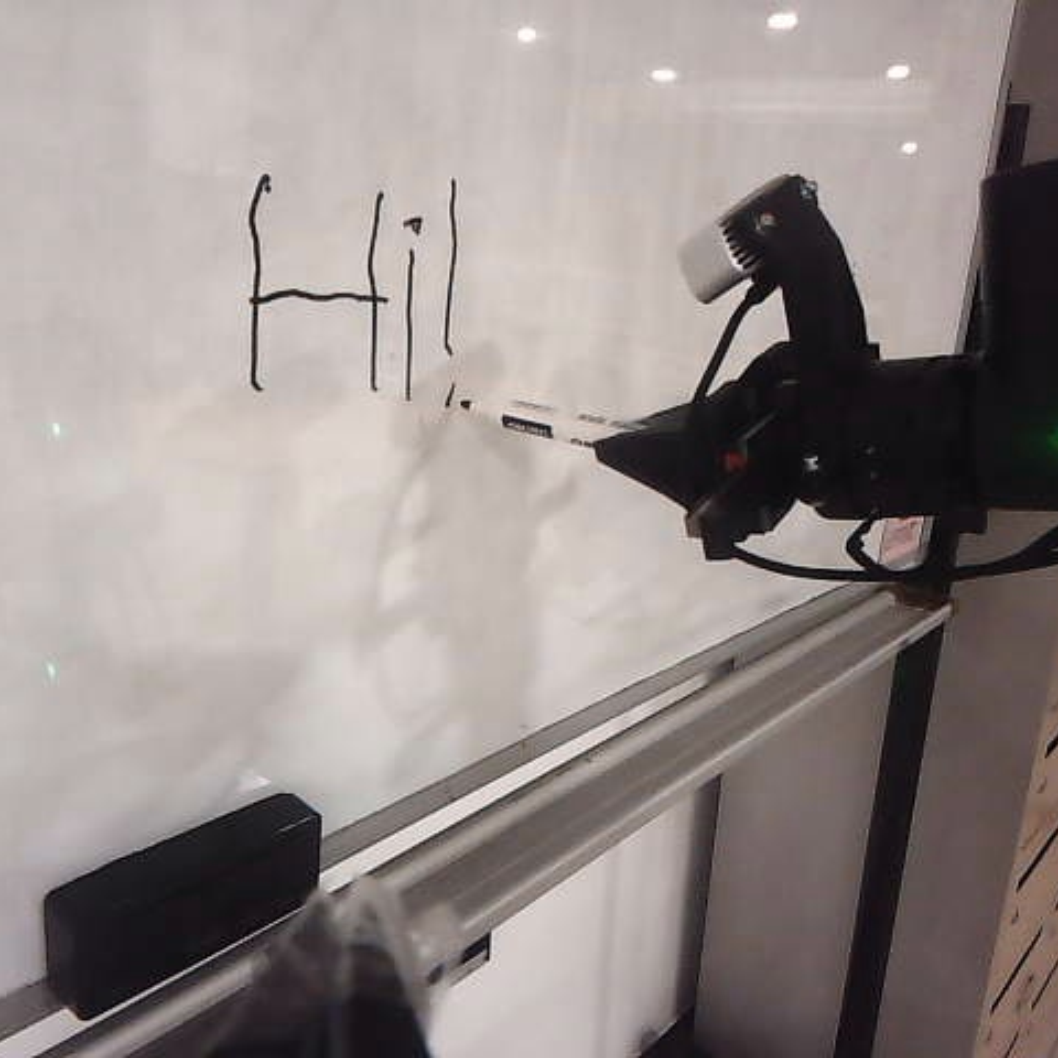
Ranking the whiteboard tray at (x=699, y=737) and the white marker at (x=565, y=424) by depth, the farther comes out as the whiteboard tray.
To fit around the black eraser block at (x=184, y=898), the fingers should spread 6 cm.
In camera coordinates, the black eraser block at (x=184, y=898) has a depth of 43 cm.
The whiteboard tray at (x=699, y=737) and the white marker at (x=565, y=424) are 34 cm apart.
